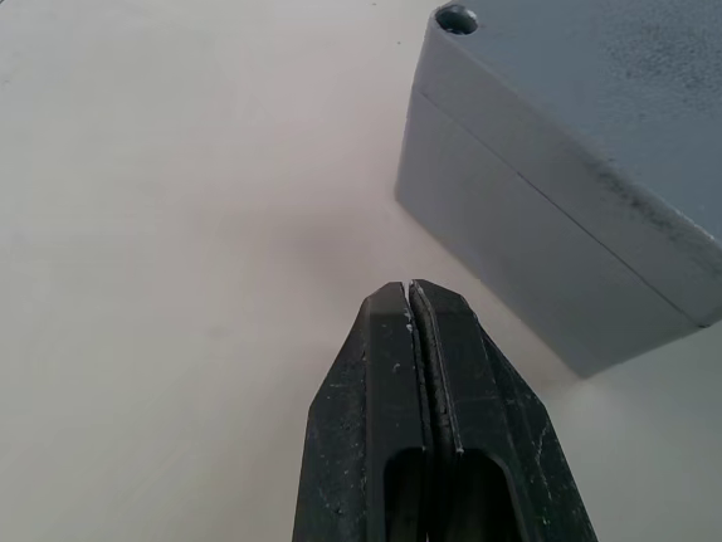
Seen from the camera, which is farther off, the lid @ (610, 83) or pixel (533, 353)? pixel (533, 353)
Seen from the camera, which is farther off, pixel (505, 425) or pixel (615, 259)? pixel (615, 259)
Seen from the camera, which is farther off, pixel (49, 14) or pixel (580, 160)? pixel (49, 14)
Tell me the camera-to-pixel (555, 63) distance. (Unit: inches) 3.5
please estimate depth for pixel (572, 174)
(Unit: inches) 3.4
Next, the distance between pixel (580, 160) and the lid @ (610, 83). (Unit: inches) 0.7
